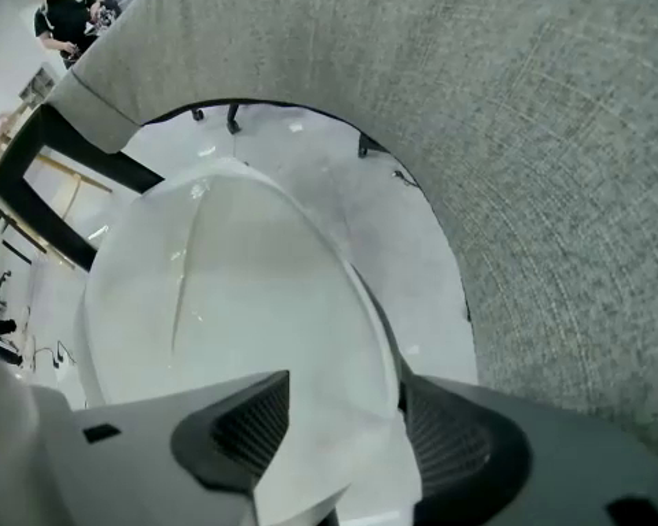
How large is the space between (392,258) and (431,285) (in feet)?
0.532

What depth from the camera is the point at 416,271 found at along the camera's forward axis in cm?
66.3

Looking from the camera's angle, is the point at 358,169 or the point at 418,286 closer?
the point at 418,286

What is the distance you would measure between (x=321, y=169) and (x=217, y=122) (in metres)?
0.742

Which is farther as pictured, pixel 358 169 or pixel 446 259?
pixel 358 169

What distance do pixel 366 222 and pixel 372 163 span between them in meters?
0.280

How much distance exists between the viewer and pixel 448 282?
644 mm

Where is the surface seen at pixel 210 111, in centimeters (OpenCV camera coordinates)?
(-73.1, -92.5, 104.1)

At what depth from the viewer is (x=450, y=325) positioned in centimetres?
60.0

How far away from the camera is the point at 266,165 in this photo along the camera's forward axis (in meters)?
0.837

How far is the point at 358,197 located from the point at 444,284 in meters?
0.444

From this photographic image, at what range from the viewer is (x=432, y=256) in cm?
67.5

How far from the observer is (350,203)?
0.756 m

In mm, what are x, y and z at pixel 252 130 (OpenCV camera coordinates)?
(-382, -655, 922)

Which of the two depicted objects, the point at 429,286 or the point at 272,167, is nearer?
the point at 429,286

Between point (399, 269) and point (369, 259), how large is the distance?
4.24 inches

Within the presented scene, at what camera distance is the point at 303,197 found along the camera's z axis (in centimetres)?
77.6

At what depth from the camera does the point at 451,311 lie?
0.613 metres

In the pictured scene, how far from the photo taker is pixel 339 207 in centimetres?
75.4

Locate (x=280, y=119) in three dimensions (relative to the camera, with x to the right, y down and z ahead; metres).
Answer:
(-0.251, -0.716, 0.931)

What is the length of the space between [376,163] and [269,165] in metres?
0.445
